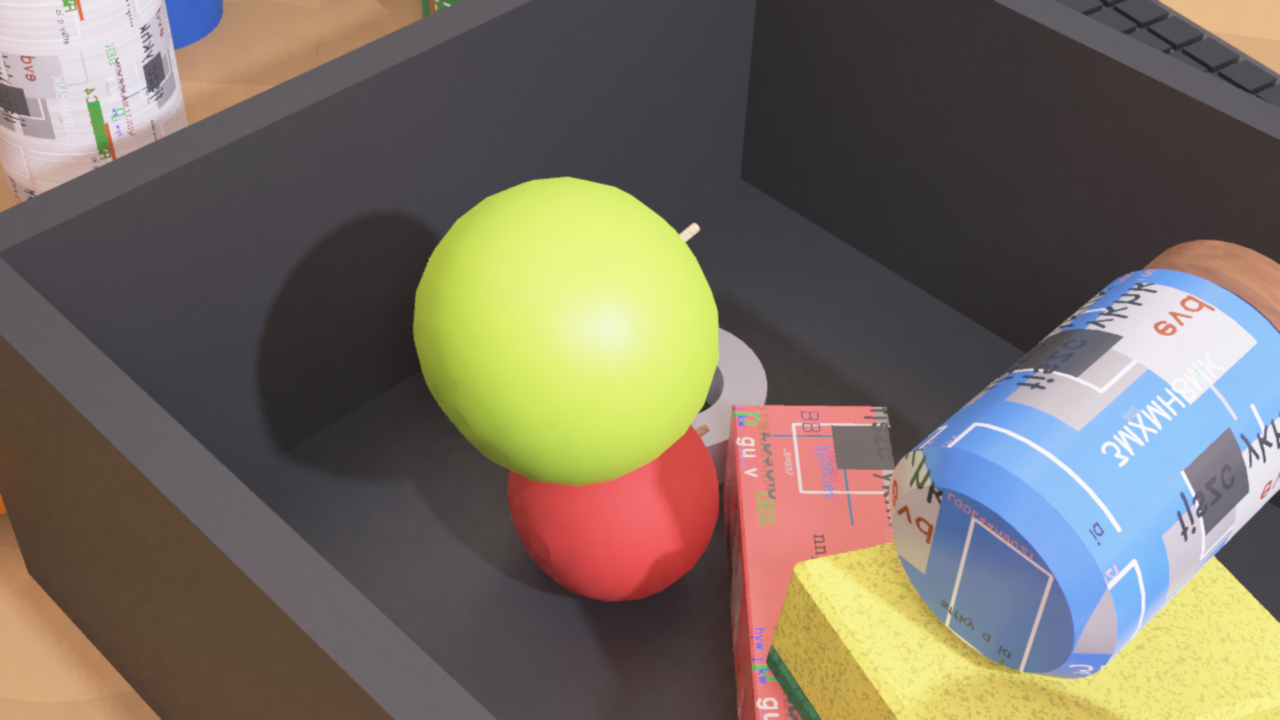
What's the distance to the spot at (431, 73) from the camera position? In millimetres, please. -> ~469mm.
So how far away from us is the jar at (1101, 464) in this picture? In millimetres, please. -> ~335mm.
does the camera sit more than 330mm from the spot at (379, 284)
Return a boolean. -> True
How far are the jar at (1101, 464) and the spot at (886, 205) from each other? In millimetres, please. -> ~244mm.
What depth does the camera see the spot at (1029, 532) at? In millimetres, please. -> ~330mm.
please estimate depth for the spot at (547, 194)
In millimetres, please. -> ~391mm.
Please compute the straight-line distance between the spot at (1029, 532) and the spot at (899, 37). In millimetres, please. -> ~239mm.
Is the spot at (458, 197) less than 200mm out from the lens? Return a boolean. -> False
